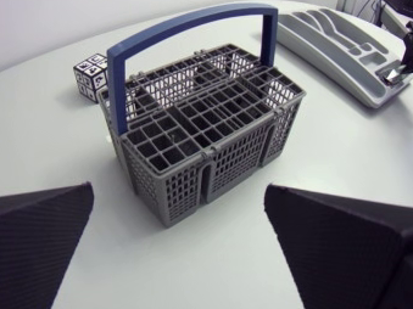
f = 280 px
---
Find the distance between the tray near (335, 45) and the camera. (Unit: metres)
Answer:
Around 0.571 metres
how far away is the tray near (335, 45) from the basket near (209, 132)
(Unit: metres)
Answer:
Around 0.484 metres
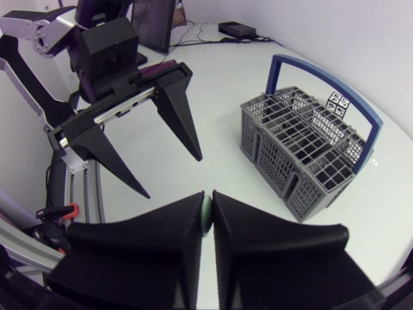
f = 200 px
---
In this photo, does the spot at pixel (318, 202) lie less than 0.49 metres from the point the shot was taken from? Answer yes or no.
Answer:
Yes
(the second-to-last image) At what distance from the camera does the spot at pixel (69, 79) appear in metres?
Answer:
Around 0.513 metres
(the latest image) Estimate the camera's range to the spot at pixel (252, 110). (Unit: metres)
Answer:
Around 0.336 metres
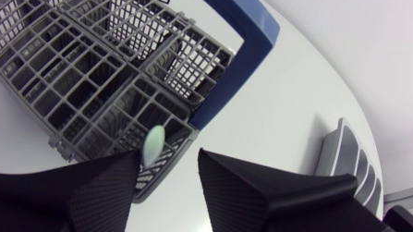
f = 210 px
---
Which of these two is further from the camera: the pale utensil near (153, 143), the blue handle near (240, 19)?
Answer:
The pale utensil
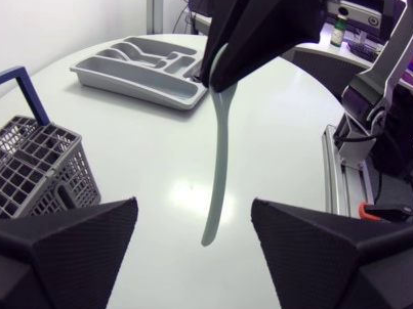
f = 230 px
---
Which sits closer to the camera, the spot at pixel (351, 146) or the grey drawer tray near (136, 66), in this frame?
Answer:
The spot at pixel (351, 146)
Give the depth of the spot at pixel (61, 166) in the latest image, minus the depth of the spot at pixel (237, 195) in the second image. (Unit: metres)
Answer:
-0.153 metres
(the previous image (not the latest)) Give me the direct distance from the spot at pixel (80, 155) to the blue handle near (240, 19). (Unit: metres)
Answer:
Around 0.112 metres
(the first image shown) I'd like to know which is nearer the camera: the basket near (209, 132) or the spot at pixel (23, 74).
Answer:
The basket near (209, 132)
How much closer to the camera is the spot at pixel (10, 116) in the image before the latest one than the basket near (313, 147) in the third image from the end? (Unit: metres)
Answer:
0.088 metres
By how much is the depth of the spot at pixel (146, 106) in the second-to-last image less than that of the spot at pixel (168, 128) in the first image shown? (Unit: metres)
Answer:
0.152 metres
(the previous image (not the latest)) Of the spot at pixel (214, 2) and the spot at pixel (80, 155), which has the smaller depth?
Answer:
The spot at pixel (214, 2)
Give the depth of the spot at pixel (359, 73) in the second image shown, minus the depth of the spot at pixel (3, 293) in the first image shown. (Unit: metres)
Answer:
0.470 metres
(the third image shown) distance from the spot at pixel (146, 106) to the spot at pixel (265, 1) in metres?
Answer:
Around 0.528 metres
